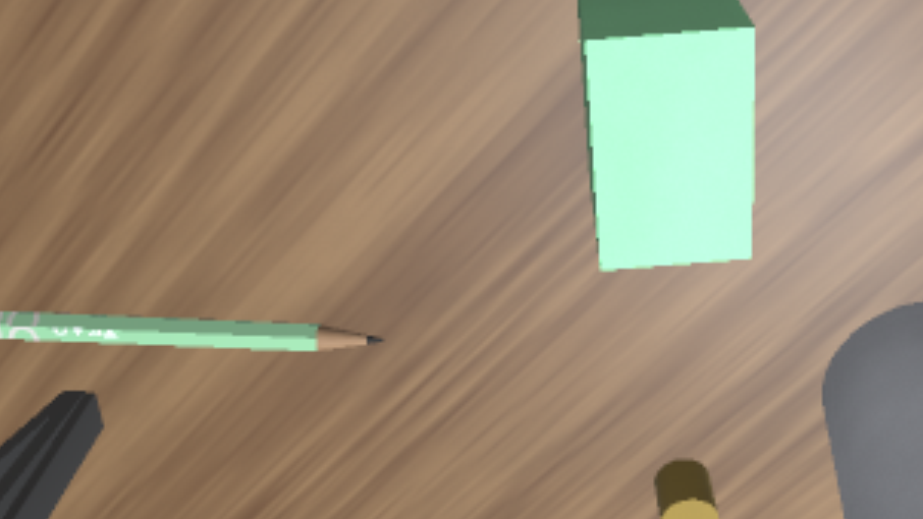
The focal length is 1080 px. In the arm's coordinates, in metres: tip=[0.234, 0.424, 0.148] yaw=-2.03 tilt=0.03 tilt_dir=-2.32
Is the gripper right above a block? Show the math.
Block: pixel (667, 117)
Going straight down, the gripper lands at: (527, 45)
Gap right in the picture: about 0.028 m
Gap up in the picture: about -0.001 m
Picture right, in the arm's axes = (cos(yaw), sin(yaw)) = (cos(-2.03), sin(-2.03)) = (-0.443, -0.896)
Picture up, in the arm's axes = (-sin(yaw), cos(yaw)) = (0.896, -0.443)
Move = gap right * picture right + gap up * picture up = 0.028 * (-0.443, -0.896) + (-0.001) * (0.896, -0.443) = (-0.013, -0.025) m
Goal = tip + move = (0.234, 0.424) + (-0.013, -0.025) = (0.221, 0.399) m
Distance to move = sqrt((-0.013)^2 + (-0.025)^2) = 0.028 m
Lined up (within 0.02 m)? 0.028 >= 0.02, so no
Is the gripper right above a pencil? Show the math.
Pencil: pixel (136, 331)
Going straight down, the gripper lands at: (527, 45)
Gap right in the picture: about -0.104 m
Gap up in the picture: about -0.074 m
Picture right, in the arm's axes = (cos(yaw), sin(yaw)) = (cos(-2.03), sin(-2.03)) = (-0.443, -0.896)
Picture up, in the arm's axes = (-sin(yaw), cos(yaw)) = (0.896, -0.443)
Move = gap right * picture right + gap up * picture up = -0.104 * (-0.443, -0.896) + (-0.074) * (0.896, -0.443) = (-0.020, 0.126) m
Goal = tip + move = (0.234, 0.424) + (-0.020, 0.126) = (0.214, 0.550) m
Distance to move = sqrt((-0.020)^2 + 0.126^2) = 0.128 m
Lined up (within 0.02 m)? 0.128 >= 0.02, so no
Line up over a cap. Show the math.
Cap: pixel (686, 502)
Going straight down, the gripper lands at: (527, 45)
Gap right in the picture: about 0.043 m
Gap up in the picture: about -0.127 m
Picture right, in the arm's axes = (cos(yaw), sin(yaw)) = (cos(-2.03), sin(-2.03)) = (-0.443, -0.896)
Picture up, in the arm's axes = (-sin(yaw), cos(yaw)) = (0.896, -0.443)
Move = gap right * picture right + gap up * picture up = 0.043 * (-0.443, -0.896) + (-0.127) * (0.896, -0.443) = (-0.133, 0.018) m
Goal = tip + move = (0.234, 0.424) + (-0.133, 0.018) = (0.101, 0.442) m
Distance to move = sqrt((-0.133)^2 + 0.018^2) = 0.134 m
Lined up to begin with (within 0.02 m)? 0.134 >= 0.02, so no
